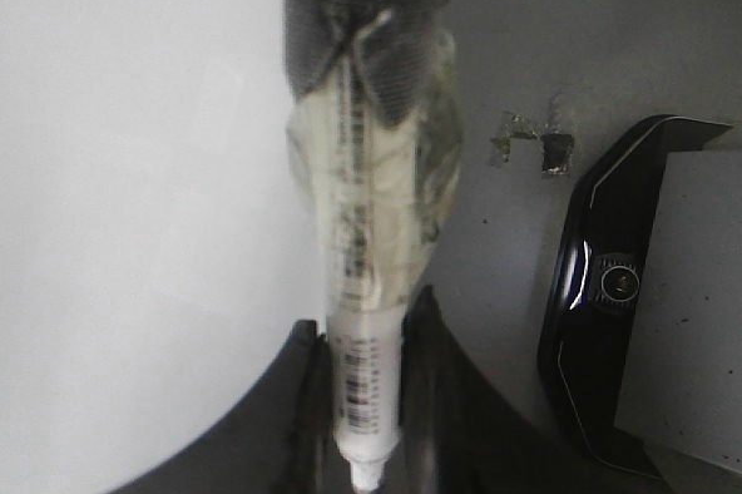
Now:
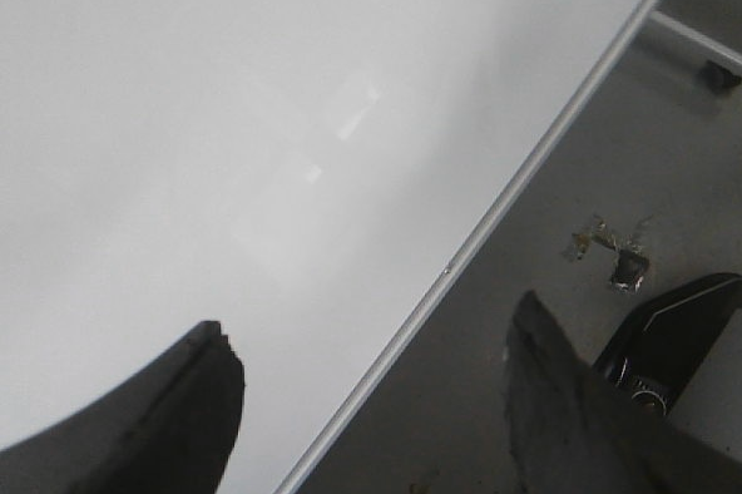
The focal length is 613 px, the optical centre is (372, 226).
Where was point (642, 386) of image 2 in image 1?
[608, 264]
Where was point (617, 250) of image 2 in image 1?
[538, 137]
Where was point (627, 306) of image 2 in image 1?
[567, 188]
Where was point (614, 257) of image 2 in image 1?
[539, 145]
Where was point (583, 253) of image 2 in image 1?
[508, 154]
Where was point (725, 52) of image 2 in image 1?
out of view
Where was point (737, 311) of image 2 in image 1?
[670, 156]
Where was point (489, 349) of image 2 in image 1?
[456, 283]
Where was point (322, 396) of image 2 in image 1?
hidden
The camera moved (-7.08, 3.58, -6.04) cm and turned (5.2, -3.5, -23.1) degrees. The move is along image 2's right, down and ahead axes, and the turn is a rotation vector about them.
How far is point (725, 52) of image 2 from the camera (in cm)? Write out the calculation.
Same point in image 1: out of view, so can't triangulate
Depth by eye ≈ 111.0 cm
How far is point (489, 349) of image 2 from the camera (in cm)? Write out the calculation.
Same point in image 1: (456, 283)
Lens distortion: small
Without the rotation = (456, 283) rotated by (-5.2, 3.5, 23.1) degrees = (454, 376)
Disparity in x = 454 - 489 = -35 px
Pixels from centre = 454 - 372 = 82 px
Depth = (focal length * move right - pixels from centre * move ahead) / disparity = (613 * (-7.08) - 82 * (-6.04)) / (-35) = (-4340.04 - (-495.28)) / (-35) = -3844.76 / (-35) = 109.9 cm
